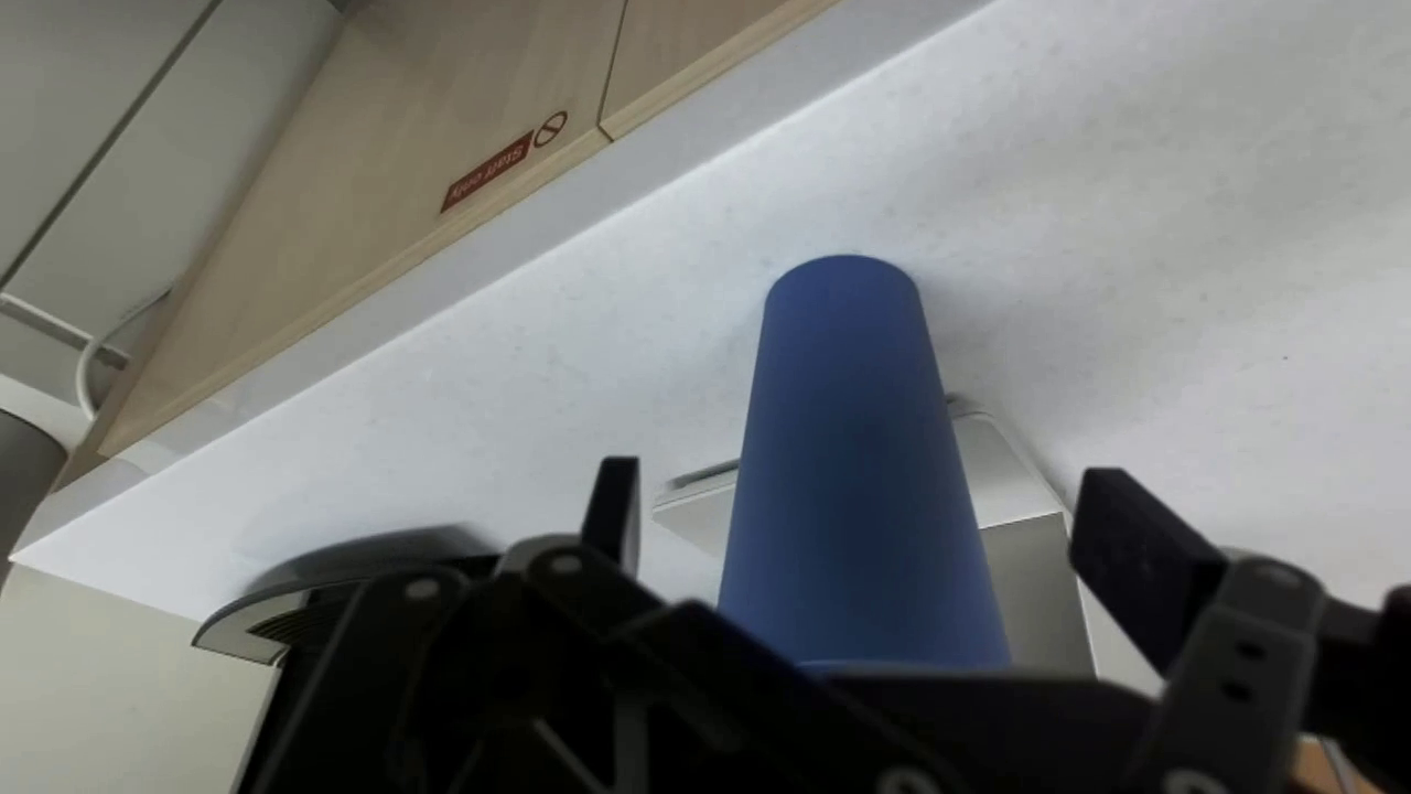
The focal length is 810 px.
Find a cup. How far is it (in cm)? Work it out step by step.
Location: (848, 442)
Edges: (733, 507), (958, 450)
Span in the image = √((958 - 733)² + (507 - 450)²) = 232 px
Physical span ≈ 7.1 cm
Depth = focal length · physical span / span in the image = 810 · 7.1 / 232 = 24.8 cm
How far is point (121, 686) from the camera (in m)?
0.861
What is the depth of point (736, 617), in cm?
21.5
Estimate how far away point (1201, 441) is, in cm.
36.8
